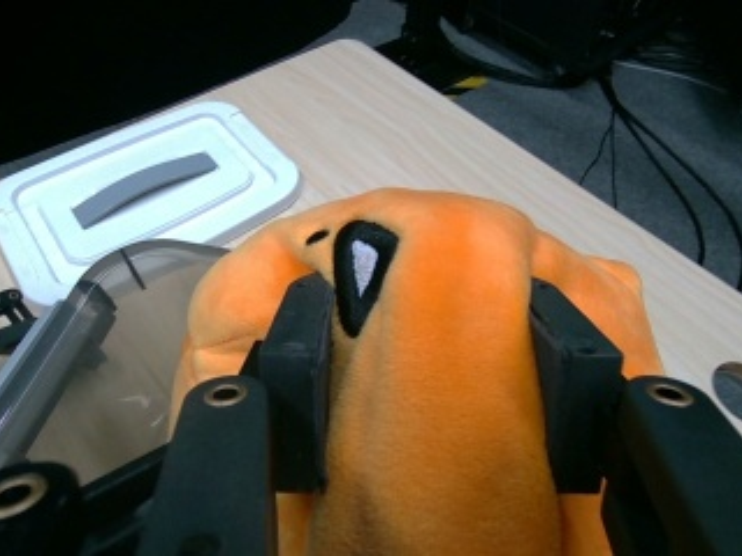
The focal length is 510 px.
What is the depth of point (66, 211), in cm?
42.6
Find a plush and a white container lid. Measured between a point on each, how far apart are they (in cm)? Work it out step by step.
Plush: at (427, 258), depth ~ 8.8 cm
White container lid: at (186, 179), depth ~ 45.2 cm
Offset in the image plane ~ 19.7 cm
Depth offset = 45.2 - 8.8 = 36.4 cm
Distance = sqrt(offset in the image plane**2 + depth offset**2) = sqrt(19.7**2 + 36.4**2) = 41.4 cm
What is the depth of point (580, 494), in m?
0.078
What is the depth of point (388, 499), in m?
0.071
